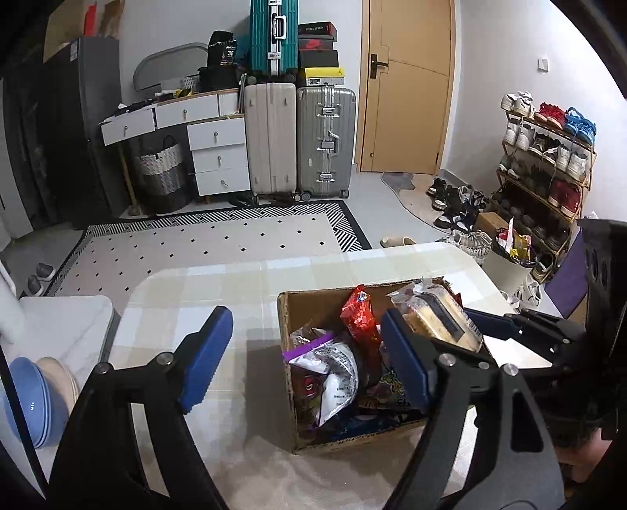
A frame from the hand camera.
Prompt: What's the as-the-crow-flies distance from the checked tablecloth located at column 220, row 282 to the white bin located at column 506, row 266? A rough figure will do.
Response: I'd say 1.07 metres.

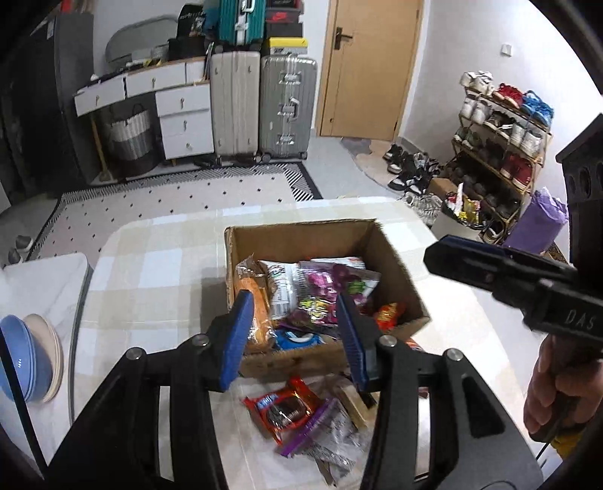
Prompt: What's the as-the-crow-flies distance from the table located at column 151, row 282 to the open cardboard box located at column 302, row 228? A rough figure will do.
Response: I'd say 0.27 metres.

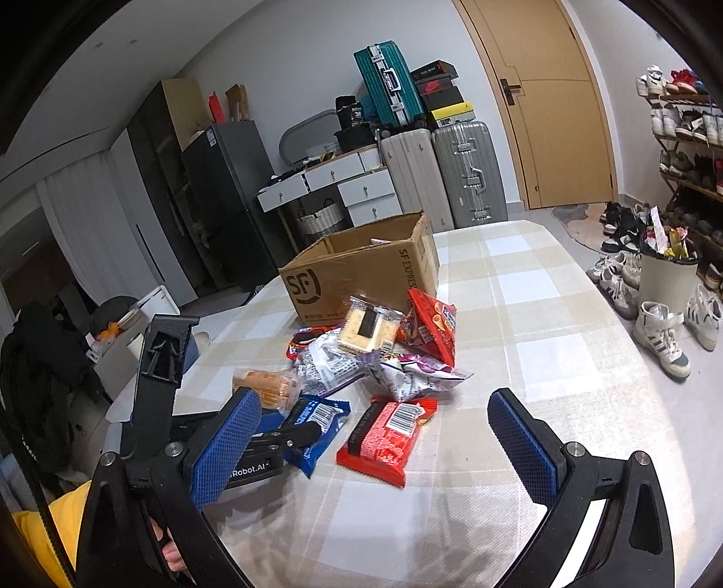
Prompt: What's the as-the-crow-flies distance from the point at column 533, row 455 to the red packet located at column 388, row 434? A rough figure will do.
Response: I'd say 0.15 metres.

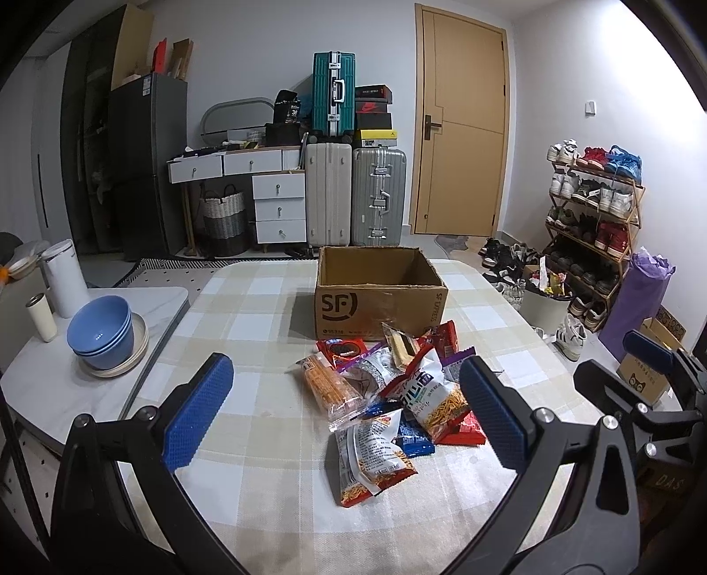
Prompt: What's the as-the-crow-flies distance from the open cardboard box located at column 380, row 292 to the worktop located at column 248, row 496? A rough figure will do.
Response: I'd say 0.33 metres.

